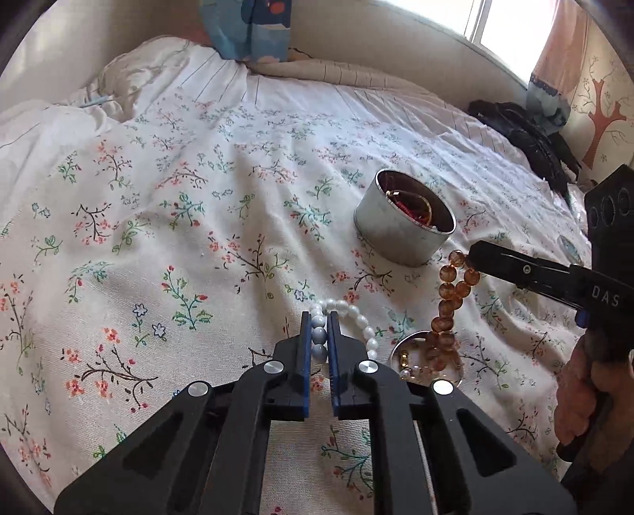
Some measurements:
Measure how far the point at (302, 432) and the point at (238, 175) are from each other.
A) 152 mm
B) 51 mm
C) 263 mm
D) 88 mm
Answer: C
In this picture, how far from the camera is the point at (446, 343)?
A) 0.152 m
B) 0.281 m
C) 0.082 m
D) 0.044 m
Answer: A
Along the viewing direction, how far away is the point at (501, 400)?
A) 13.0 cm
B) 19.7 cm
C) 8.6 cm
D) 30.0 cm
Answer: A
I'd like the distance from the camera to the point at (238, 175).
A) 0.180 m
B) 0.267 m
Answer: B
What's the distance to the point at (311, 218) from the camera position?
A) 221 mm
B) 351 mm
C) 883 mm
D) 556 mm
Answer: A
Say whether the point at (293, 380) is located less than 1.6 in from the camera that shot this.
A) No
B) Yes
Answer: A
